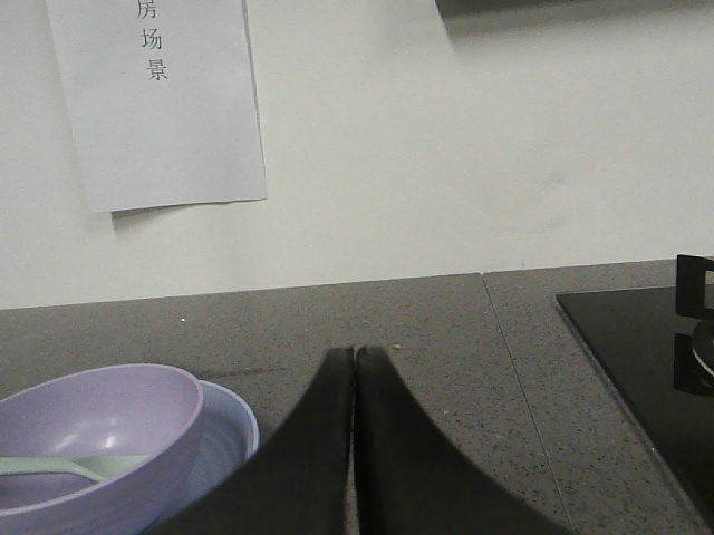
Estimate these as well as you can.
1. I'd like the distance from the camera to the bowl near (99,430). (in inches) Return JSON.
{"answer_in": 13.6}
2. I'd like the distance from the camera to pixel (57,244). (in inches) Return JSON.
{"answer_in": 27.6}
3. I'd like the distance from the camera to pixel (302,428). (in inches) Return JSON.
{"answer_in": 3.3}
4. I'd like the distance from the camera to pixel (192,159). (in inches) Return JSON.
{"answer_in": 25.5}
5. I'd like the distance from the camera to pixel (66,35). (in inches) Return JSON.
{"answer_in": 24.3}
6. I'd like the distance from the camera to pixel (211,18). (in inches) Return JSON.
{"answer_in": 23.5}
